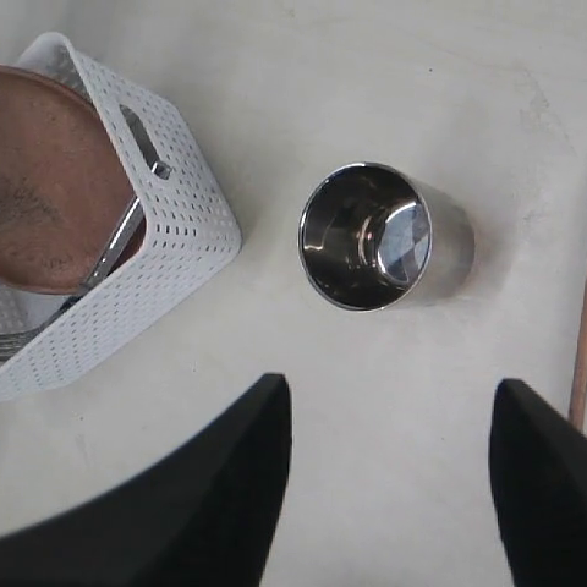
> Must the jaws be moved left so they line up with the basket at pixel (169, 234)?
Yes
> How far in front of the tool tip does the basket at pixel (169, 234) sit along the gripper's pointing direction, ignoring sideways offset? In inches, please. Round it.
About 9 inches
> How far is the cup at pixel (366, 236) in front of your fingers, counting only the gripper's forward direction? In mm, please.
About 207 millimetres
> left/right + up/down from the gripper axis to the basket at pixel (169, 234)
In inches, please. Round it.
Left by 4 inches, down by 1 inch
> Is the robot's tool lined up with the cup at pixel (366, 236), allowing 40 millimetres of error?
Yes
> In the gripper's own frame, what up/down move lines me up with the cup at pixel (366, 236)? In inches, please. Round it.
Down by 1 inch
